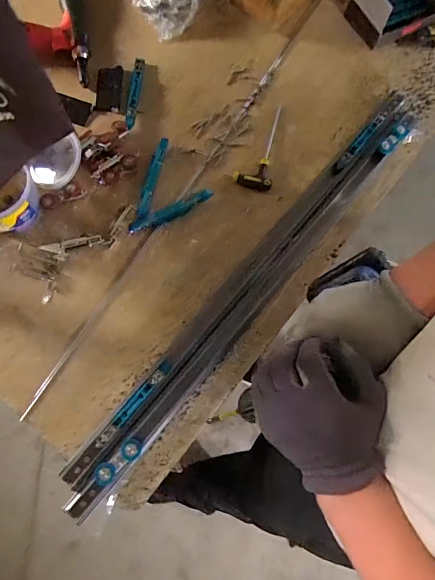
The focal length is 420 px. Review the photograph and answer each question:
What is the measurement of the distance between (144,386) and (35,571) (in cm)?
106.6

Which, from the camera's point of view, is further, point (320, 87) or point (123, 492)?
point (320, 87)

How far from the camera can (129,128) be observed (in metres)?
0.804

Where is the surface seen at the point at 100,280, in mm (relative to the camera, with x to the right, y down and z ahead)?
(-205, -16, 724)

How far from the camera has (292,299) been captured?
2.461ft

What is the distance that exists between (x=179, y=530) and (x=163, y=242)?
1.096 metres

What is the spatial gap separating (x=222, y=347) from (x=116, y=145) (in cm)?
42.5

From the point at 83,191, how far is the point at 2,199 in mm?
140

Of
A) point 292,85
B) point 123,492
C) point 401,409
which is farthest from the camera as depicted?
point 292,85

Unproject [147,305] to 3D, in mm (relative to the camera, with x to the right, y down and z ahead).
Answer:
(-122, 26, 722)

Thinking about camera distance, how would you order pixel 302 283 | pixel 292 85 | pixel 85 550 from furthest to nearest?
pixel 85 550 → pixel 292 85 → pixel 302 283

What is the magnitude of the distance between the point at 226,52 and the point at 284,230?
0.419 meters

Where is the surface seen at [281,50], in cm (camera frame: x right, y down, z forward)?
(13.7, -51.0, 87.4)

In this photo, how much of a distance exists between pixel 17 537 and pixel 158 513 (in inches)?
21.06

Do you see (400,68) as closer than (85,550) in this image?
Yes

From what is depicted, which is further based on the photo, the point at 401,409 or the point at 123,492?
the point at 123,492

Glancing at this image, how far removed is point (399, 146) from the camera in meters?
0.813

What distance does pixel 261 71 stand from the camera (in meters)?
0.899

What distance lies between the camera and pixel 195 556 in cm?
140.0

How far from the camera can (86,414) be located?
668 mm

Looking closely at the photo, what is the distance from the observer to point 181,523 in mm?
1415

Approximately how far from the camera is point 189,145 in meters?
0.814

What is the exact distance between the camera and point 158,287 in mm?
733
